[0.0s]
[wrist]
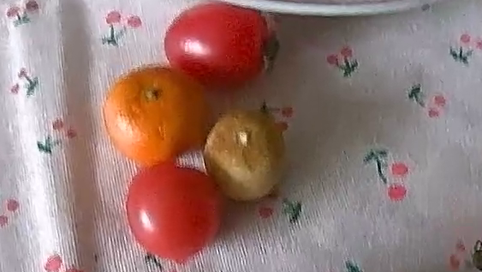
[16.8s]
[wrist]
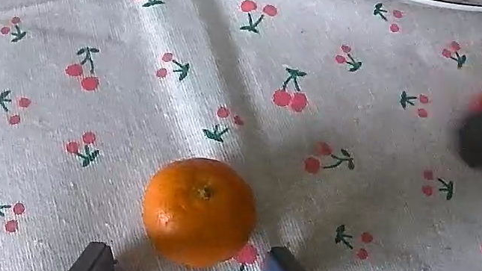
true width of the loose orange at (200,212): 3.3 centimeters
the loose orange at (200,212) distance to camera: 15.2 centimeters
